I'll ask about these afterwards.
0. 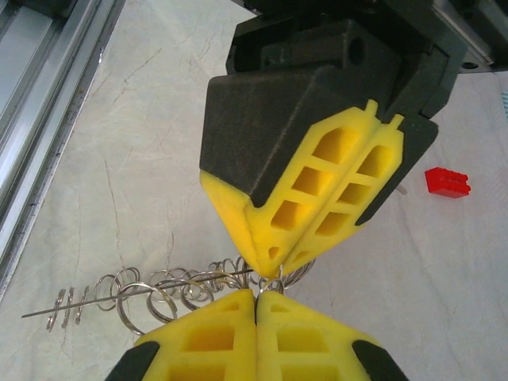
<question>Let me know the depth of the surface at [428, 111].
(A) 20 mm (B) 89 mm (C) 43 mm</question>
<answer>B</answer>
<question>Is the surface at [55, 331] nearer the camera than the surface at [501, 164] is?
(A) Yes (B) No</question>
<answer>A</answer>
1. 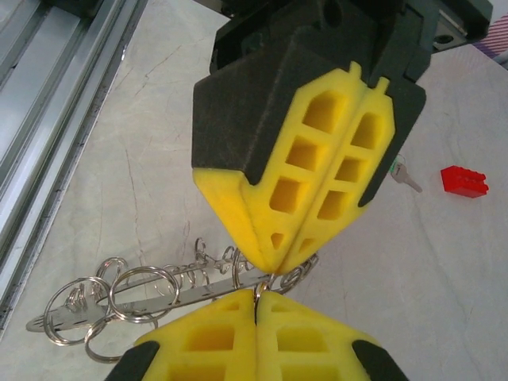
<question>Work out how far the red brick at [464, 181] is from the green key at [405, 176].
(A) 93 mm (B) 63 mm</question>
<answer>A</answer>
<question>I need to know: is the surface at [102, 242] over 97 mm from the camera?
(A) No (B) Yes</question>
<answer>B</answer>
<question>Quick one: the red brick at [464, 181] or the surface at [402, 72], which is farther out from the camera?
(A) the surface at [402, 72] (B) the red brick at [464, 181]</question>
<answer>B</answer>
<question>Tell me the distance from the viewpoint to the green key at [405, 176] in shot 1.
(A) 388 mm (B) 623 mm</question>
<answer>A</answer>
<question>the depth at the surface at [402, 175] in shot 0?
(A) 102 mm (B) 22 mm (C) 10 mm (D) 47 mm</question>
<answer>A</answer>
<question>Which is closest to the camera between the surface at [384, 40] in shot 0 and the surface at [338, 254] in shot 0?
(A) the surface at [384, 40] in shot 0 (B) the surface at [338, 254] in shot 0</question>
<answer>A</answer>
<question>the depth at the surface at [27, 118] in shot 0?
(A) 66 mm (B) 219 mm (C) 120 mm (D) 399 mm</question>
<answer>B</answer>
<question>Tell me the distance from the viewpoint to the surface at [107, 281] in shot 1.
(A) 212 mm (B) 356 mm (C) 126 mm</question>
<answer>A</answer>
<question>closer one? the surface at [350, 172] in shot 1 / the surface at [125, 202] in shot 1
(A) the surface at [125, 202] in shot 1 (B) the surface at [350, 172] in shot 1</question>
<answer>B</answer>
